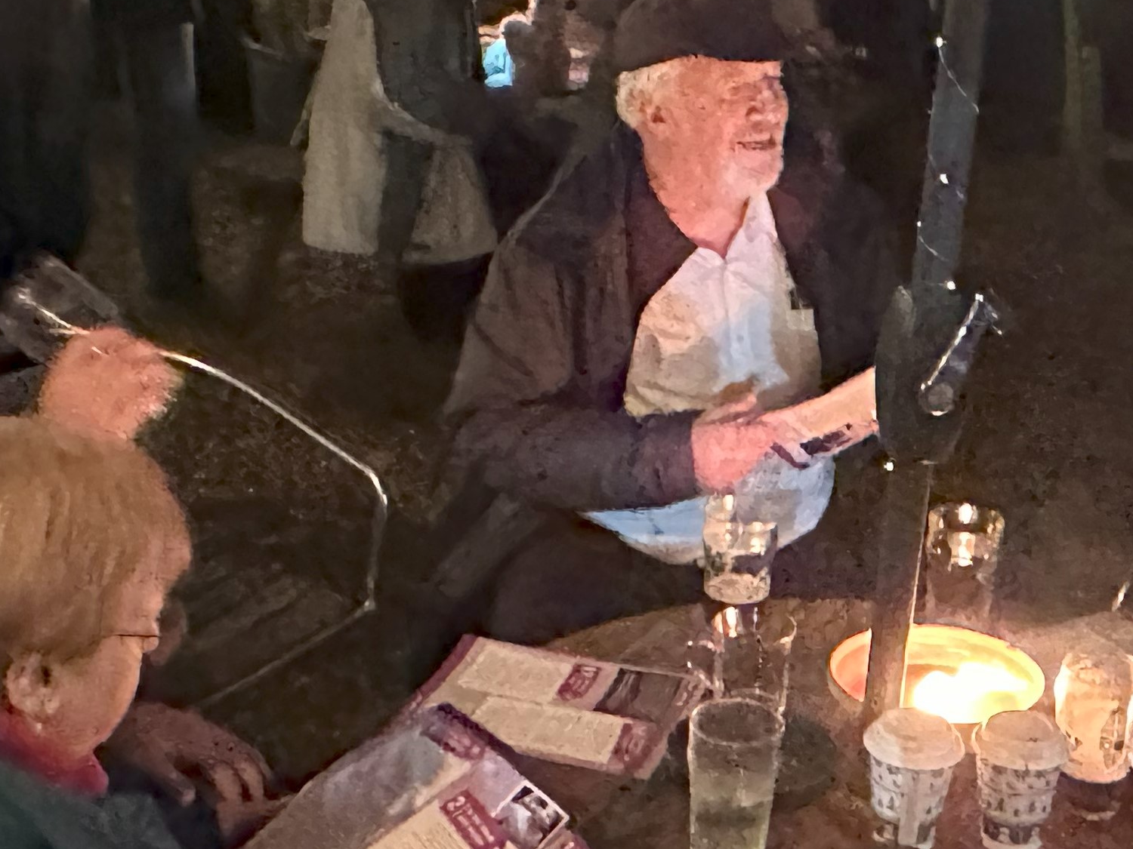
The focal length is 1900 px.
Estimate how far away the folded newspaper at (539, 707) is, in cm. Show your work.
Endpoints: (424, 685), (674, 728)
True span ≈ 28.3 cm
Span in the image = √((674 − 424)² + (728 − 685)²) = 254 px
Distance from the camera = focal length × true span / span in the image = 1900 × 28.3 / 254 = 211.7 cm
